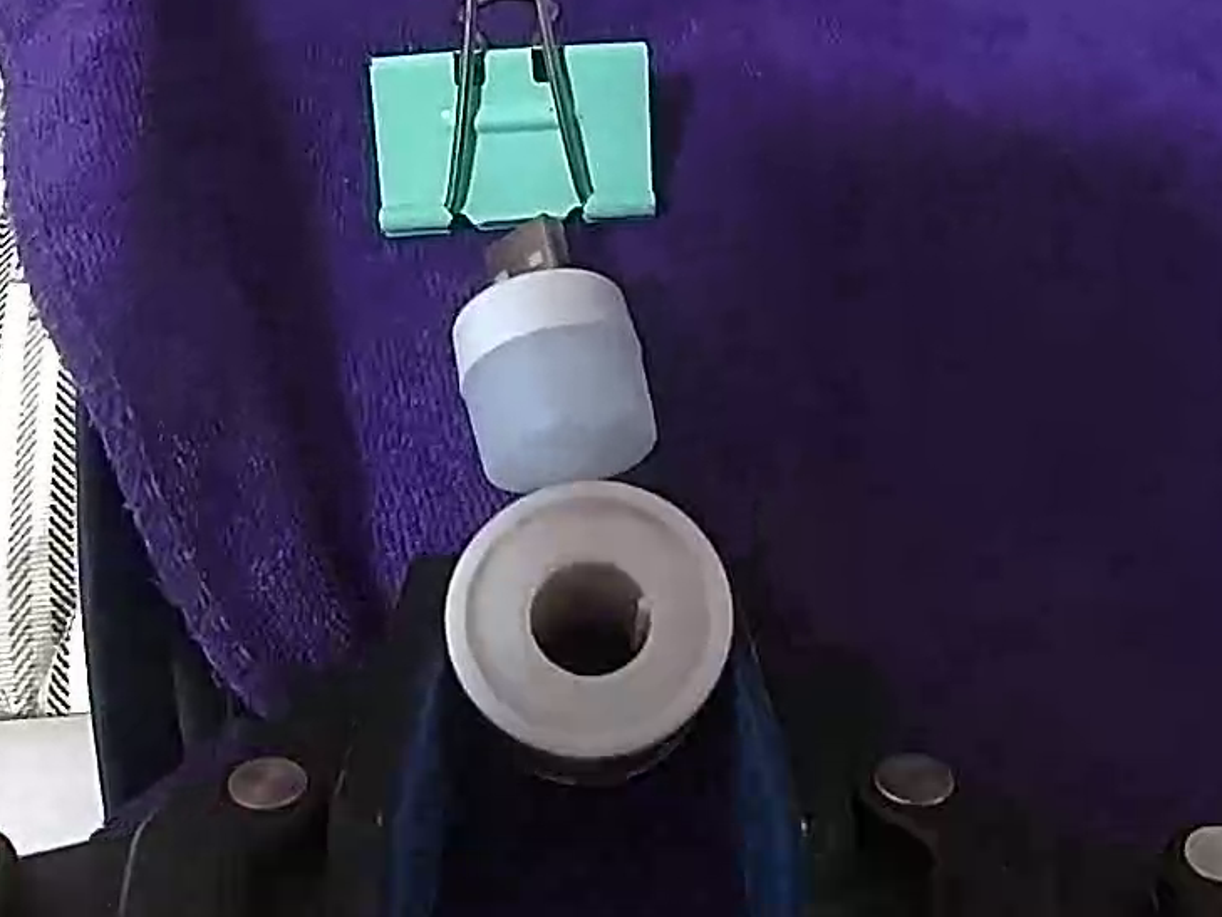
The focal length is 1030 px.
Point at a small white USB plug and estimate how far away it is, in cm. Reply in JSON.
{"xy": [555, 378], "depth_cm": 12.1}
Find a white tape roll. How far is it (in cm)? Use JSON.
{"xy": [589, 637], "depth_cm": 10.7}
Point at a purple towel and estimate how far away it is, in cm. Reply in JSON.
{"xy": [1021, 202], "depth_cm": 15.8}
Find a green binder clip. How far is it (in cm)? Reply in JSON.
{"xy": [513, 143], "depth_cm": 14.9}
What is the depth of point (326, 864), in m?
0.07
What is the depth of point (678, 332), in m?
0.15
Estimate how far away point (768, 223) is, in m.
0.15
